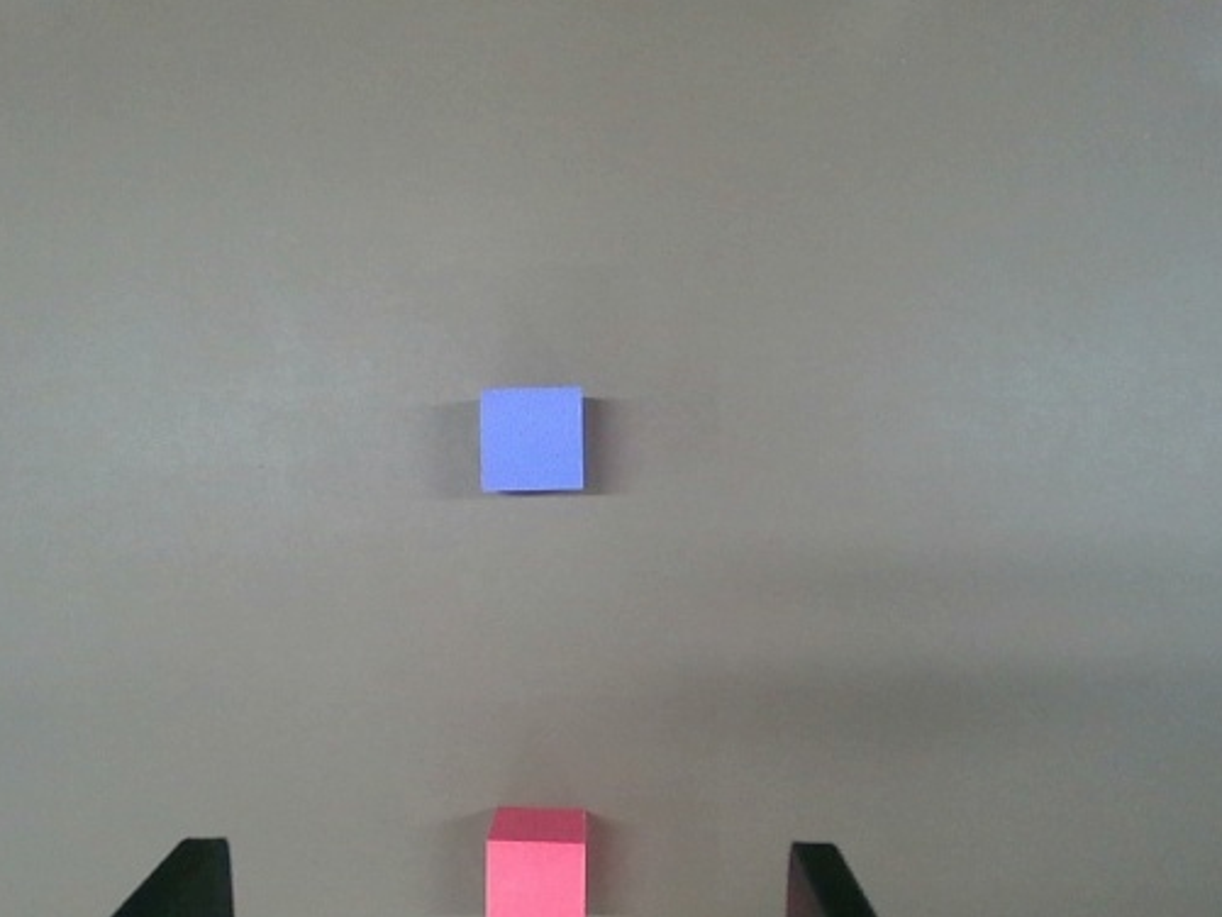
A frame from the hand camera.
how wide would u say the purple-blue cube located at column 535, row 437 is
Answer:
6.3 centimeters
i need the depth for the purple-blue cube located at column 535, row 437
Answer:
56.0 centimeters
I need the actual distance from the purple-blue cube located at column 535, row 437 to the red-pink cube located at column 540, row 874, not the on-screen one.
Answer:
26.7 centimeters
